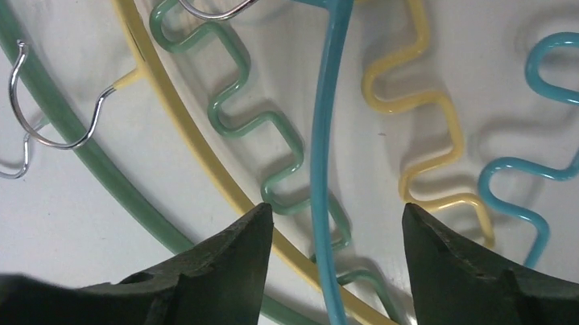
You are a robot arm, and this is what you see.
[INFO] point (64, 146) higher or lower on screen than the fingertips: higher
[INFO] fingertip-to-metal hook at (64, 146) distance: 148 millimeters
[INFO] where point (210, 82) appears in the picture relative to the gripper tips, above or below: above
